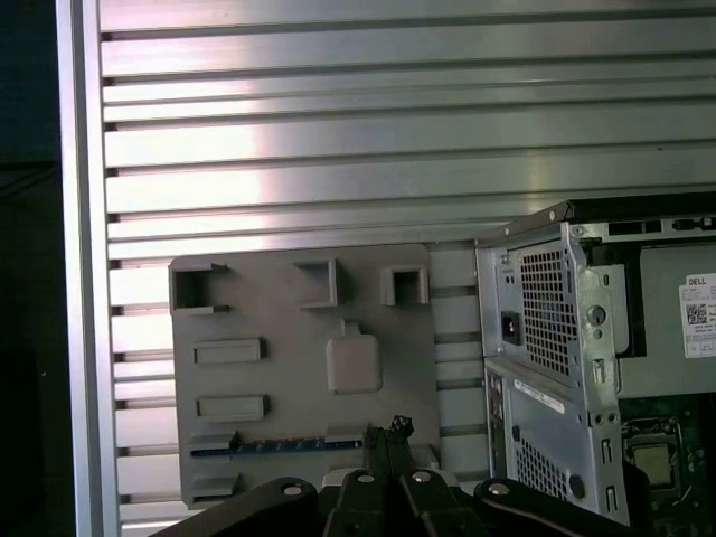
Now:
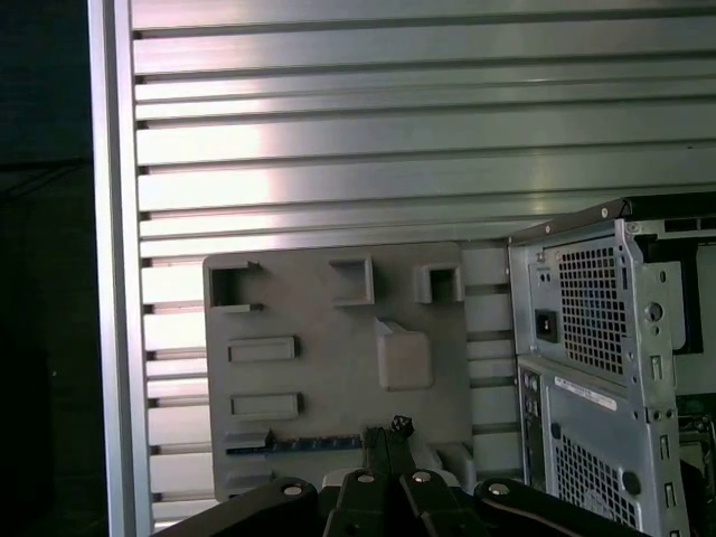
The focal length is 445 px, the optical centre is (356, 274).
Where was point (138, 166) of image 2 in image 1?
[106, 168]
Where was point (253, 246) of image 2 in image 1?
[222, 248]
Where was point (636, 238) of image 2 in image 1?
[580, 242]
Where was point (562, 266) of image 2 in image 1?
[523, 268]
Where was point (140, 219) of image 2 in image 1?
[108, 221]
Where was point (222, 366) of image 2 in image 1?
[188, 368]
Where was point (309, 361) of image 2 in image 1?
[275, 363]
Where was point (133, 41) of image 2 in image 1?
[102, 43]
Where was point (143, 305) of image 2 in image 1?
[111, 307]
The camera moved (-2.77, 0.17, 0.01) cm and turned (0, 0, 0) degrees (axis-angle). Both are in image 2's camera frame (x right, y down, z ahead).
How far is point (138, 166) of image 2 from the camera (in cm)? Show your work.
Same point in image 1: (106, 168)
Lens distortion: small
Without the rotation = (106, 168) rotated by (0, 0, 0) degrees = (106, 168)
Parallax in x = 106 - 138 = -32 px
Pixels from centre = 106 - 356 = -250 px
Depth = (focal length * move right - pixels from centre * move ahead) / parallax = (445 * (-2.77) - (-250) * 0.01) / (-32) = (-1232.65 - (-2.5)) / (-32) = -1230.15 / (-32) = 38.4 cm
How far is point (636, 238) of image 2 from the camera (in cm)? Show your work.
Same point in image 1: (580, 242)
Lens distortion: small
Without the rotation = (580, 242) rotated by (0, 0, 0) degrees = (580, 242)
Parallax in x = 580 - 636 = -56 px
Pixels from centre = 580 - 356 = 224 px
Depth = (focal length * move right - pixels from centre * move ahead) / parallax = (445 * (-2.77) - 224 * 0.01) / (-56) = (-1232.65 - 2.24) / (-56) = -1234.89 / (-56) = 22.1 cm
